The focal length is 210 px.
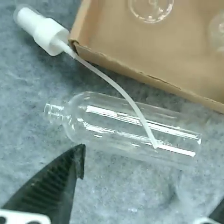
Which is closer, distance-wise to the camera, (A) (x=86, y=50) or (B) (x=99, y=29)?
(A) (x=86, y=50)

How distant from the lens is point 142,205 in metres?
0.181

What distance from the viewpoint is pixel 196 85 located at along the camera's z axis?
180 millimetres

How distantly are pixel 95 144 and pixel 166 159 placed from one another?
6.2 cm

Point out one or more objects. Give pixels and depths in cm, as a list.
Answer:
- uncapped bottle [127, 128]: 17.8 cm

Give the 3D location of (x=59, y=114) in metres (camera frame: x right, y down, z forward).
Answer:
(-0.044, 0.002, 0.175)

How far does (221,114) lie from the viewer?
18.2 centimetres

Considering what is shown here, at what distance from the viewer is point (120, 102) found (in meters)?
0.178

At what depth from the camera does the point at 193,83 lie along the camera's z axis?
0.180 m

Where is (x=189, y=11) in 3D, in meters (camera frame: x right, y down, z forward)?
(0.064, -0.084, 0.179)

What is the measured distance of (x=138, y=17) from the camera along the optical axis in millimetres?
177

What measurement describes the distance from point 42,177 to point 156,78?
0.301ft

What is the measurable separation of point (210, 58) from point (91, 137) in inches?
4.72

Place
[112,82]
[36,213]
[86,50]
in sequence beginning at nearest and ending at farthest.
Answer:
1. [36,213]
2. [86,50]
3. [112,82]

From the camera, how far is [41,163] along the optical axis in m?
0.176

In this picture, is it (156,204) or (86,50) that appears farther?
(156,204)

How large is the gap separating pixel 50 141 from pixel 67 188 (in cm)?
9.1

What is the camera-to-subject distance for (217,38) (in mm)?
181
